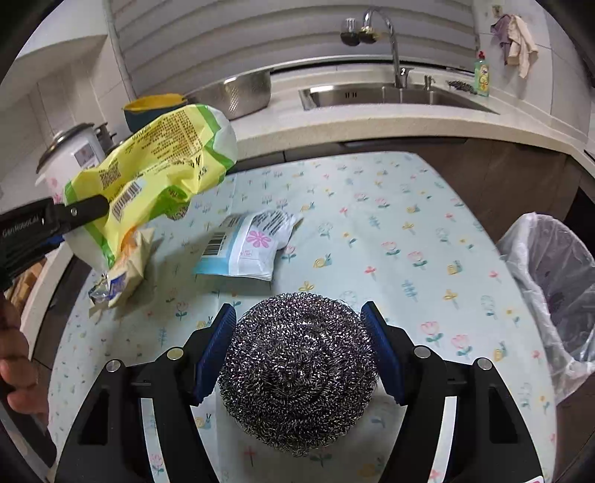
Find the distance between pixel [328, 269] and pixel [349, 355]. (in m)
0.144 m
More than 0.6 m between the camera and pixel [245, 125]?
no
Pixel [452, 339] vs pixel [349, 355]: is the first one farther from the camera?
yes
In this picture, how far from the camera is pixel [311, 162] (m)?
0.397 m
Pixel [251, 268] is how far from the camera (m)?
0.196 m
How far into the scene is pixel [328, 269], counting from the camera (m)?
0.227 m
